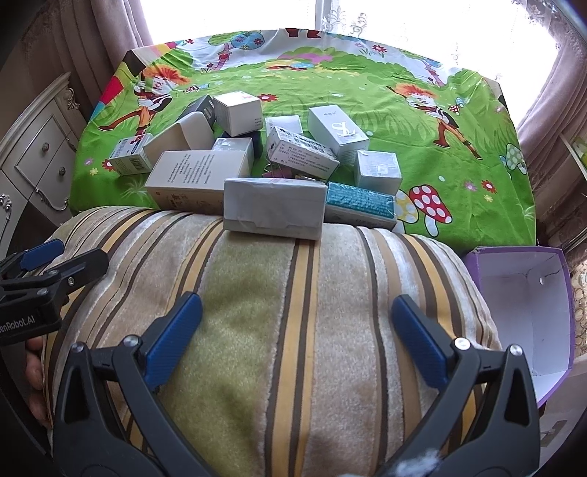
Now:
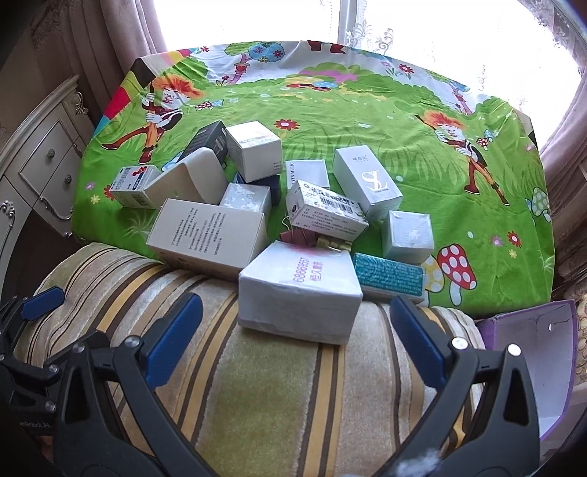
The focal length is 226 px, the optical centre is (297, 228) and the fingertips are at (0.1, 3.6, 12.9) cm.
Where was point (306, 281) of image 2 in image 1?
[280, 182]
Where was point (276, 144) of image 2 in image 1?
[257, 103]
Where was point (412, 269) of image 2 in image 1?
[382, 196]
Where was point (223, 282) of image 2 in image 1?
[211, 215]
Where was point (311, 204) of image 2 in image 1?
[285, 140]
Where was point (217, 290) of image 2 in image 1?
[206, 216]
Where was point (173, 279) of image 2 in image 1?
[167, 213]
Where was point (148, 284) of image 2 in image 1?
[145, 217]
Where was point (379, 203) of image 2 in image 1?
[348, 144]
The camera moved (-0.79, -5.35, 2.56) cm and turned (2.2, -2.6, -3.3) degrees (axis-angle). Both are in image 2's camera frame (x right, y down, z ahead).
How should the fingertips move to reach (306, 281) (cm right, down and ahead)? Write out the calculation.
In image 1: (280, 182)
Lens distortion: small
Without the rotation = (280, 182) rotated by (-2.2, 2.6, 3.3) degrees = (293, 190)
Parallax in y = 190 - 281 = -91 px
Pixels from centre = 190 - 228 = -38 px
Depth = (focal length * move down - pixels from centre * move ahead) / parallax = (226 * (-5.35) - (-38) * 2.56) / (-91) = (-1209.1 - (-97.28)) / (-91) = -1111.82 / (-91) = 12.2 cm
Right of the camera = (x - centre x) * depth / focal length = (306 - 297) * 12.2 / 226 = 0.5 cm
Down from the camera = (y - centre y) * depth / focal length = (281 - 228) * 12.2 / 226 = 2.9 cm
Offset = (right, down, depth) - fingertips = (0.5, 2.9, 12.2) - (0.1, 3.6, 12.9) = (0.4, -0.7, -0.7) cm
If I closed now, would that point be between the fingertips? yes
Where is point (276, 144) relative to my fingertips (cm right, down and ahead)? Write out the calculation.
In image 1: (257, 103)
Lens distortion: too large to triangulate
Depth by eye ≈ 20.7 cm
Right of the camera ≈ -2.0 cm
Down from the camera ≈ -8.1 cm
Offset = (right, down, depth) - fingertips = (-2.0, -8.1, 20.7) - (0.1, 3.6, 12.9) = (-2.1, -11.7, 7.8) cm
If I closed now, would that point be between the fingertips? no
